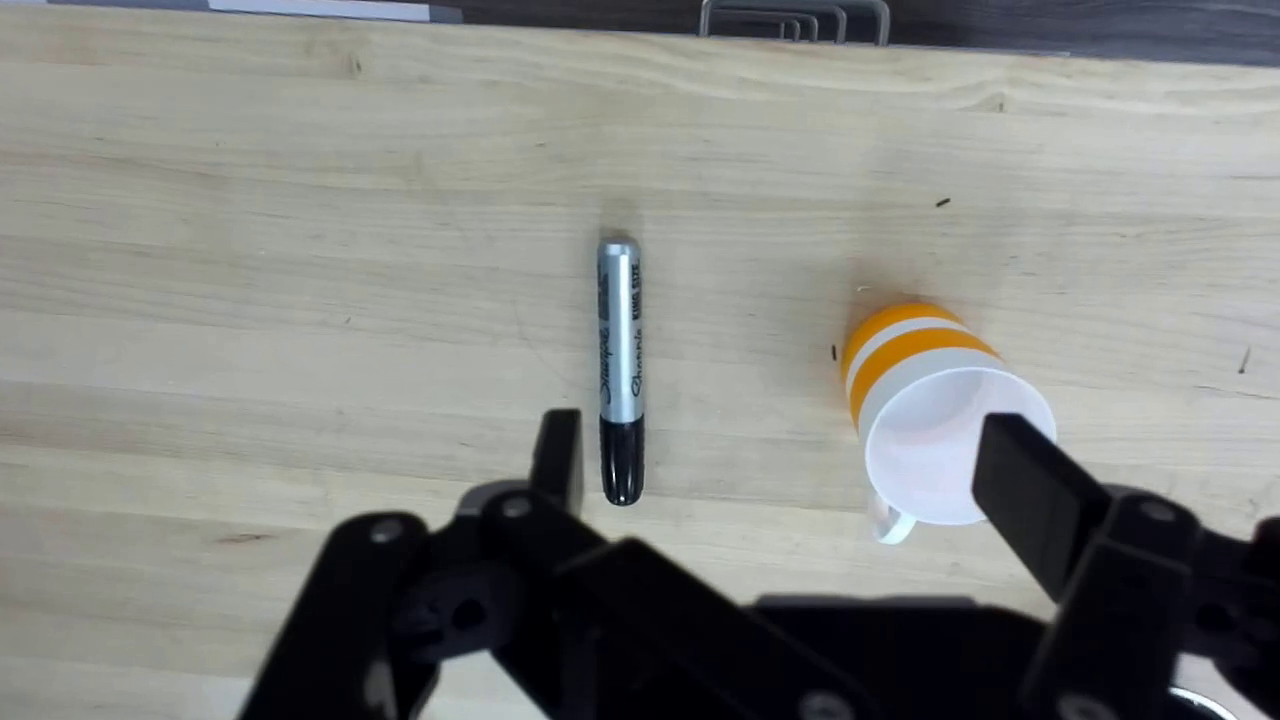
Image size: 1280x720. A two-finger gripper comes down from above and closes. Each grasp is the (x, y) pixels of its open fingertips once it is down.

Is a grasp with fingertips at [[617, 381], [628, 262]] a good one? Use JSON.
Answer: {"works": false, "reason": "too_narrow"}

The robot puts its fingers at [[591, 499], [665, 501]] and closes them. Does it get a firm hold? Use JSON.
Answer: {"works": false, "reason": "slips"}

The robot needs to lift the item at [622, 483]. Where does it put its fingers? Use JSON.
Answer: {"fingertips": [[584, 372], [664, 373]]}

